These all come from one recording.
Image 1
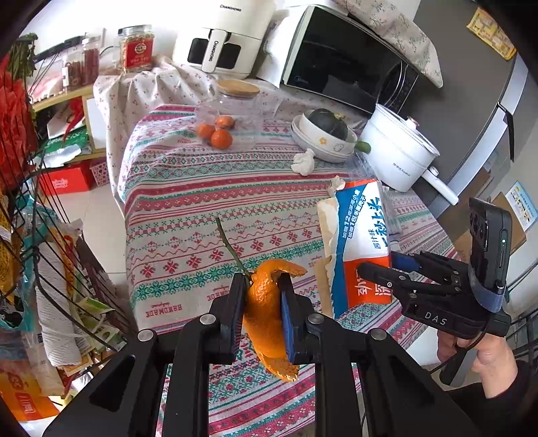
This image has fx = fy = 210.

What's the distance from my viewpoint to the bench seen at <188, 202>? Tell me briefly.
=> About 11.1 inches from the camera.
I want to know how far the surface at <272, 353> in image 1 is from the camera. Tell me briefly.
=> Roughly 4.1 inches from the viewpoint.
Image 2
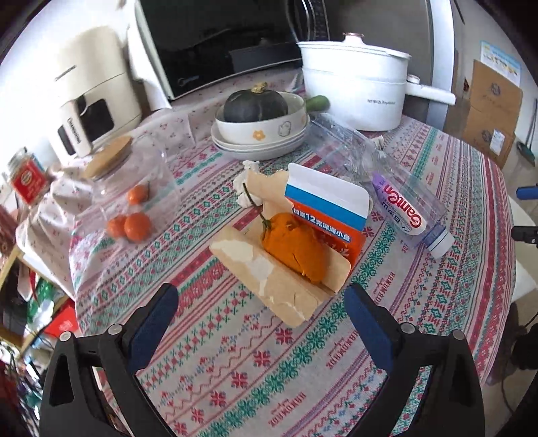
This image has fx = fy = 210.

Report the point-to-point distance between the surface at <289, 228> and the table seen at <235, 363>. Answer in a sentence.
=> They're about 5.0 inches apart.
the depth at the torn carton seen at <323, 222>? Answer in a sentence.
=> I'd estimate 5.8 inches.
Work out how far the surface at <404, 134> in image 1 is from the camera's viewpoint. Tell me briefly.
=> Around 14.9 inches.
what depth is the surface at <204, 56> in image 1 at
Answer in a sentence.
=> It's roughly 14.4 inches from the lens.
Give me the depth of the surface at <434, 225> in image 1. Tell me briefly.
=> Roughly 19.0 inches.
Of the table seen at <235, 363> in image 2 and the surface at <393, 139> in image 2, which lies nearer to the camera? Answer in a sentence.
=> That would be the table seen at <235, 363> in image 2.
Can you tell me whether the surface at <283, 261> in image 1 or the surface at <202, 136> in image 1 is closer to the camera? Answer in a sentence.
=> It's the surface at <283, 261> in image 1.
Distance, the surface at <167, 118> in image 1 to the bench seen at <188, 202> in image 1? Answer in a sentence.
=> My estimate is 10.4 inches.
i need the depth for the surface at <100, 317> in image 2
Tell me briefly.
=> Close to 7.3 inches.
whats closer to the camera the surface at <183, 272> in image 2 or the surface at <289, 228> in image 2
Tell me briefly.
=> The surface at <289, 228> in image 2.
